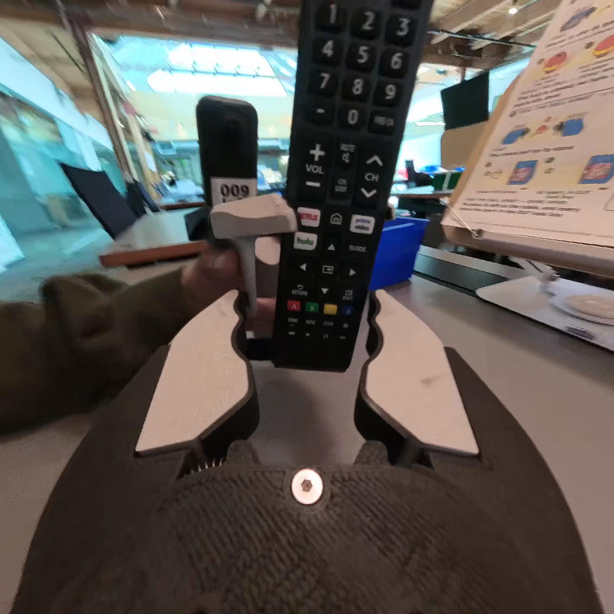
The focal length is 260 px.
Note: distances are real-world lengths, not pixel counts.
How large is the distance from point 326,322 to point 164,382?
7.7 cm

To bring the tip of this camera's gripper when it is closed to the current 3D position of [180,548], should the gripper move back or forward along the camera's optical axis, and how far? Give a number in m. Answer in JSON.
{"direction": "back", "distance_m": 0.102}

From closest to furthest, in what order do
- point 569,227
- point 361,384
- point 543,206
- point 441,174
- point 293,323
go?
point 361,384
point 293,323
point 569,227
point 543,206
point 441,174

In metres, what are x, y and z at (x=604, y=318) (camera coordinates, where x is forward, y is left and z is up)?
(0.303, -0.350, -0.014)

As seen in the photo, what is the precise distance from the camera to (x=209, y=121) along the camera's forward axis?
7.24 inches

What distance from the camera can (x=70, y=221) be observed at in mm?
4753

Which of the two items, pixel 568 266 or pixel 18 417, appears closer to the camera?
pixel 18 417

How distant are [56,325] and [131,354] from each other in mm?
57

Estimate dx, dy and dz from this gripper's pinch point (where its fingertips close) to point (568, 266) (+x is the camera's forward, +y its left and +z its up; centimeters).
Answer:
(10.9, -25.8, 3.2)

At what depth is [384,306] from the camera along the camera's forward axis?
0.111 meters

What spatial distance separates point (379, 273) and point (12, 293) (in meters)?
3.983

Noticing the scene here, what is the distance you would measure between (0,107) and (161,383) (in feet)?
20.902

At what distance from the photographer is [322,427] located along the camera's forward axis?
20.7cm

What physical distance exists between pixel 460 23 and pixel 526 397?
7213mm

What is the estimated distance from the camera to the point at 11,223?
4.011m

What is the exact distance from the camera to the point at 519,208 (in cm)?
28.5

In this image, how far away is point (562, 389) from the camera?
0.224m

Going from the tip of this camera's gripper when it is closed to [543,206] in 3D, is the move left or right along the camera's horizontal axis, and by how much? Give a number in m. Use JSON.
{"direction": "right", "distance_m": 0.247}

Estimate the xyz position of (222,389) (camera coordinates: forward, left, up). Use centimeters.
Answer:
(7.4, 2.4, -2.4)

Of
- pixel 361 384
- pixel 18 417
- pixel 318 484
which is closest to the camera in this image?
pixel 318 484

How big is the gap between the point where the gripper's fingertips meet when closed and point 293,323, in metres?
0.023

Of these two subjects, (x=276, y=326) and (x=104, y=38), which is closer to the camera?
(x=276, y=326)

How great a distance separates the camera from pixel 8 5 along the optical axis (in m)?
3.114

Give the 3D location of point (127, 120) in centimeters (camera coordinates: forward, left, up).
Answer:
(477.3, 333.3, 345.8)

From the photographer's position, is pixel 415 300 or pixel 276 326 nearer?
pixel 276 326

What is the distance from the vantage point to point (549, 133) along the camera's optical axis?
28.1 centimetres

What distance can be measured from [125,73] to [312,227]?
6.795 metres
